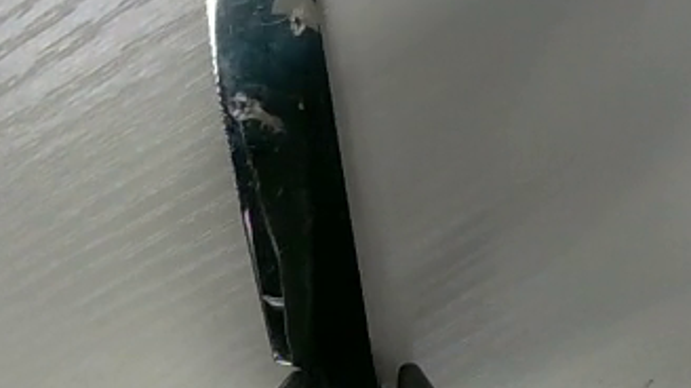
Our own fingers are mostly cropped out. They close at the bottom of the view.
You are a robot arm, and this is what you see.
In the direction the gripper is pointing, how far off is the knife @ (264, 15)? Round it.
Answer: about 3 centimetres
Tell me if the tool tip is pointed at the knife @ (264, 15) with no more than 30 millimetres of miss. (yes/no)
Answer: no
